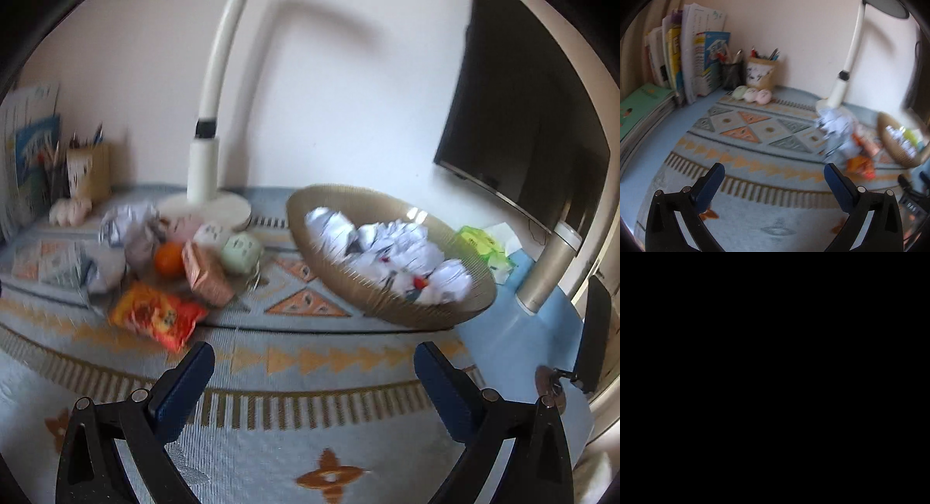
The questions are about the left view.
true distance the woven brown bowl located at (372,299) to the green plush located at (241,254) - 13.5 cm
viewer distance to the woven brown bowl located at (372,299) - 17.3 cm
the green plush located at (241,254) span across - 4.0 cm
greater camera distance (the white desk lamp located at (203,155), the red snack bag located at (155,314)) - The white desk lamp
